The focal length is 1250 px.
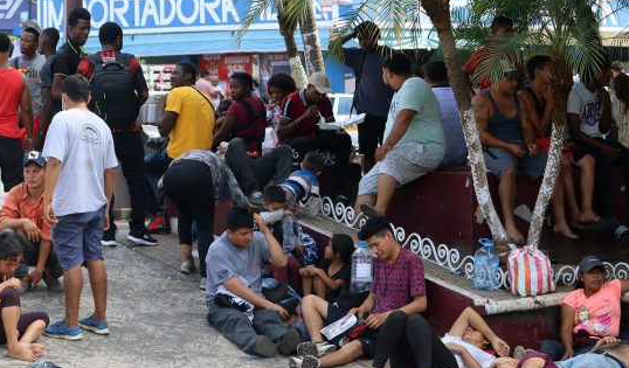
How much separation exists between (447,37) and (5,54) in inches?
153

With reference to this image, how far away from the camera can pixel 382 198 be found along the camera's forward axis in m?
10.2

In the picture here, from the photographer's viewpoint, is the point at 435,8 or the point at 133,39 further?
the point at 133,39

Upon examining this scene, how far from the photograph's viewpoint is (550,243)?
10.7 metres

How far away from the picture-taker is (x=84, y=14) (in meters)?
11.4

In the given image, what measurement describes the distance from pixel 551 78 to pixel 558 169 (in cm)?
72

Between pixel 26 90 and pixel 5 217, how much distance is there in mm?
1572

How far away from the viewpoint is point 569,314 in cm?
918

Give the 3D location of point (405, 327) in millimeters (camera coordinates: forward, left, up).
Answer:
(8528, -621, -986)

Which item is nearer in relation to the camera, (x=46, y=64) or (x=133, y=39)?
(x=46, y=64)

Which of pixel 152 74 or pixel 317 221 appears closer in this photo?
pixel 317 221

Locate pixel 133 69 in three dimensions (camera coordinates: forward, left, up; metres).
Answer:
(11.06, 1.60, 1.02)

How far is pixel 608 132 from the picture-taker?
1233cm

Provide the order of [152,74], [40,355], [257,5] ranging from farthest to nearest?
[152,74] > [257,5] > [40,355]

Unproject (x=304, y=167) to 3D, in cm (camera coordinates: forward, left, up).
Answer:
(1122, 9, 15)

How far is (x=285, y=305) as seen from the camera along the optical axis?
975 centimetres

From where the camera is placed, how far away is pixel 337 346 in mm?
9206

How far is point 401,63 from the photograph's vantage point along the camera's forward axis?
33.6 feet

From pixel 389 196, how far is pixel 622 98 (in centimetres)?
538

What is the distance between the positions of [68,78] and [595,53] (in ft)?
12.7

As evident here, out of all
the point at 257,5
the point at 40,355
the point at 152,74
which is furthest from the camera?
the point at 152,74

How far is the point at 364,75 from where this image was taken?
11732 millimetres

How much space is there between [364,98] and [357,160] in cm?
141
